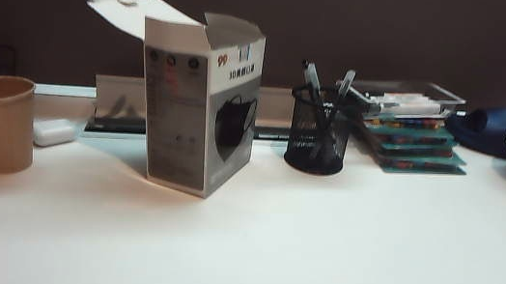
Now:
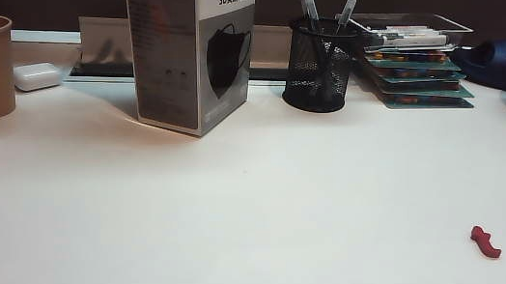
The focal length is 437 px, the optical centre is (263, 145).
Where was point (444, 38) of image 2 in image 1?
[438, 106]
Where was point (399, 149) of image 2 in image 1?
[393, 216]
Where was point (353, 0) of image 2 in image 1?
[353, 72]
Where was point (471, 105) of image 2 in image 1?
[464, 172]
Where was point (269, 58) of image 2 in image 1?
[274, 117]
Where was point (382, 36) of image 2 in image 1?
[380, 104]
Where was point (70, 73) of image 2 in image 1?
[85, 128]
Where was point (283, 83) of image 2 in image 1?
[285, 144]
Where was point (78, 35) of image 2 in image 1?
[94, 90]
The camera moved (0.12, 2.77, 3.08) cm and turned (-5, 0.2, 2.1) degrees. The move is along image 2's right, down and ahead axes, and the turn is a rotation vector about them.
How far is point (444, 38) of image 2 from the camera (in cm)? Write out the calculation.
Match in image 1: (438, 106)
Lens distortion: small
Without the rotation = (438, 106) rotated by (5, -0.2, -2.1) degrees = (436, 61)
Disparity in y = 61 - 38 = 23 px
Pixels from centre = 61 - 145 = -84 px
Depth = (focal length * move down - pixels from centre * move ahead) / disparity = (437 * 2.77 - (-84) * 3.08) / 23 = (1210.49 - (-258.72)) / 23 = 1469.21 / 23 = 63.9 cm
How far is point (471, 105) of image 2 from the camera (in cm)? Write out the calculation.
Match in image 1: (464, 172)
Lens distortion: small
Without the rotation = (464, 172) rotated by (5, -0.2, -2.1) degrees = (462, 126)
Disparity in y = 126 - 105 = 21 px
Pixels from centre = 126 - 145 = -19 px
Depth = (focal length * move down - pixels from centre * move ahead) / disparity = (437 * 2.77 - (-19) * 3.08) / 21 = (1210.49 - (-58.52)) / 21 = 1269.01 / 21 = 60.4 cm
